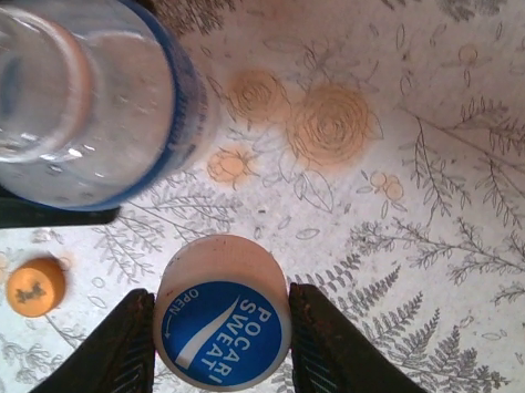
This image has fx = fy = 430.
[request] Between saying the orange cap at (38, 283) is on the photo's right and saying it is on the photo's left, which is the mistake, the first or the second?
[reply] the first
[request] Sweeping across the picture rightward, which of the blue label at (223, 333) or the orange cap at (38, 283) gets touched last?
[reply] the blue label
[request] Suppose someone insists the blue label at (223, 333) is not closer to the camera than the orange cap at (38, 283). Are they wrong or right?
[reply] wrong
